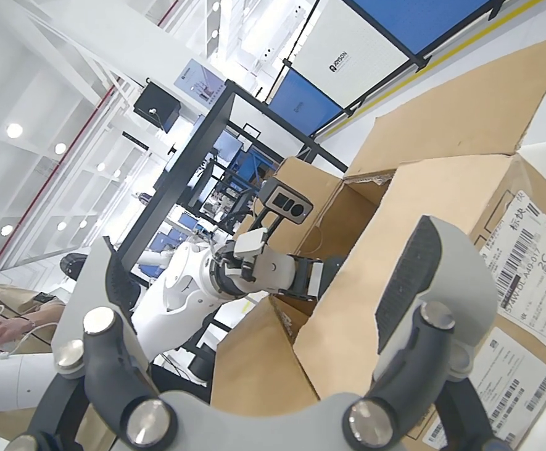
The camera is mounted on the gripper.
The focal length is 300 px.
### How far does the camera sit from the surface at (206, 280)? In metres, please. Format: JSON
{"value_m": 0.374}

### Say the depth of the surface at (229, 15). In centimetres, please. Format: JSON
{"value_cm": 510.9}

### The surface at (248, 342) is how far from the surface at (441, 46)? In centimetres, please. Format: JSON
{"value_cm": 297.2}

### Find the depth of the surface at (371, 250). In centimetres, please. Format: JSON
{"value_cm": 29.5}

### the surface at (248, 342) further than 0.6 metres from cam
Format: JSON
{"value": false}

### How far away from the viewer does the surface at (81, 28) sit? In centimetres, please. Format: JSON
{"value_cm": 351.9}

